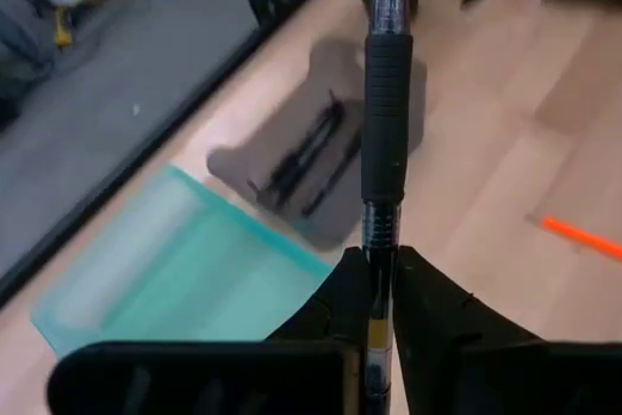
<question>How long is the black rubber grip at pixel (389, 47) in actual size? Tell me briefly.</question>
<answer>Looks like 1.4 inches.</answer>
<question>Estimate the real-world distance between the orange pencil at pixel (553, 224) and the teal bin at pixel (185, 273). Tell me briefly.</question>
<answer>Best guess: 14.1 inches.</answer>
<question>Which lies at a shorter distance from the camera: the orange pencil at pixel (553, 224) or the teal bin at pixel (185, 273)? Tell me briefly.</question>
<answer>Going with the orange pencil.</answer>
